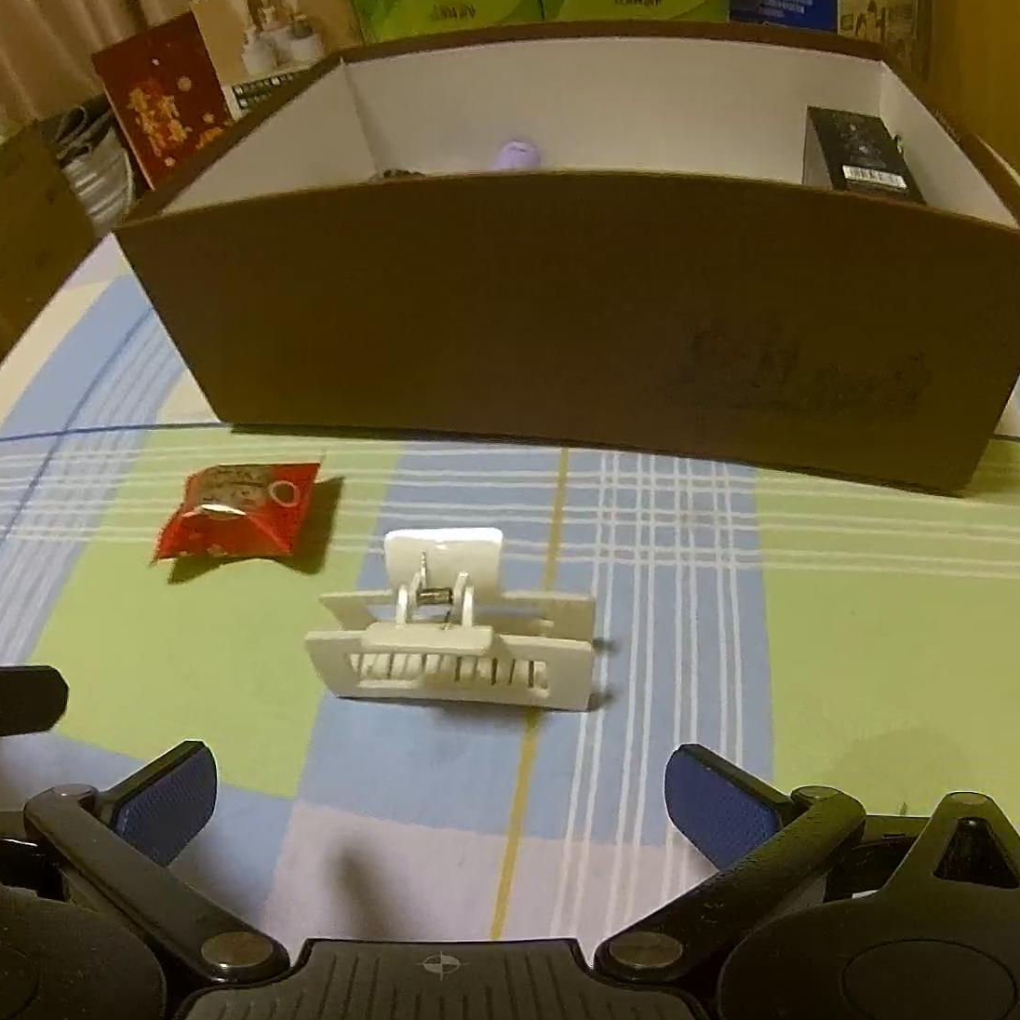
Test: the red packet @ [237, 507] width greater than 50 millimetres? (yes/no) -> No.
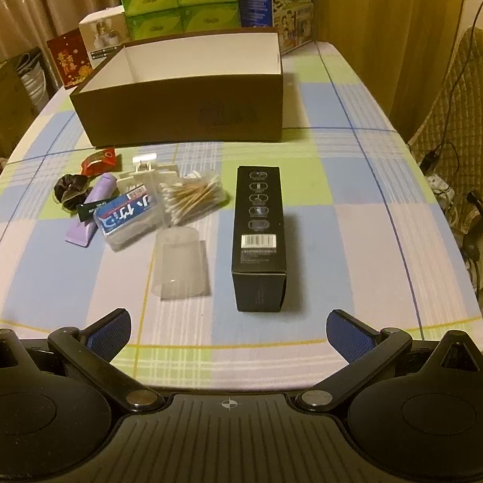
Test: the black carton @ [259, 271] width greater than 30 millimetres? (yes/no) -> Yes.
